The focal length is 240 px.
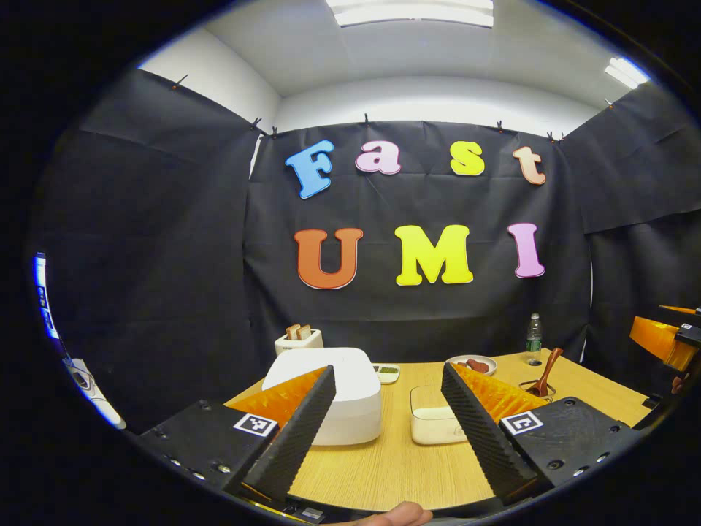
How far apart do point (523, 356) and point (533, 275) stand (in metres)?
0.407

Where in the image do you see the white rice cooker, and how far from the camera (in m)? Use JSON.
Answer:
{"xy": [353, 409], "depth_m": 0.321}

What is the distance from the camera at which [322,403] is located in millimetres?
112

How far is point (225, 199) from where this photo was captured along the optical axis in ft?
3.006

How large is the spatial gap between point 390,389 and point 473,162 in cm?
113.1

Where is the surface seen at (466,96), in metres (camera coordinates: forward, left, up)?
(0.951, -0.645, 1.196)

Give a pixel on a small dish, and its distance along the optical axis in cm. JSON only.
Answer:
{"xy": [386, 372], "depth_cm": 71.4}

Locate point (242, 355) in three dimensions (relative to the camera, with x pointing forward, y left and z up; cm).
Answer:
(90.4, 51.0, -46.2)

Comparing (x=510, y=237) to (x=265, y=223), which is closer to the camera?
(x=510, y=237)

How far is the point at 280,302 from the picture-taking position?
100.3cm

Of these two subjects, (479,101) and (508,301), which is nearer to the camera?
(508,301)

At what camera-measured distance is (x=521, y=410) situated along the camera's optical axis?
2.45 inches

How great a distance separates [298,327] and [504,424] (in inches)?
30.85

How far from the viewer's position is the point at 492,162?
875 millimetres

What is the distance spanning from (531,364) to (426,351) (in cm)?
44.4

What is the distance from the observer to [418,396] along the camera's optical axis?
528 millimetres

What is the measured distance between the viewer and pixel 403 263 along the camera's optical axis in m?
0.951

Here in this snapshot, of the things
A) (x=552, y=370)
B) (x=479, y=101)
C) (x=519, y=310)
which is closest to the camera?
(x=552, y=370)

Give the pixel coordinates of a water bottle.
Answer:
(534, 340)

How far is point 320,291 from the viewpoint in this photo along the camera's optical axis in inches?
39.12
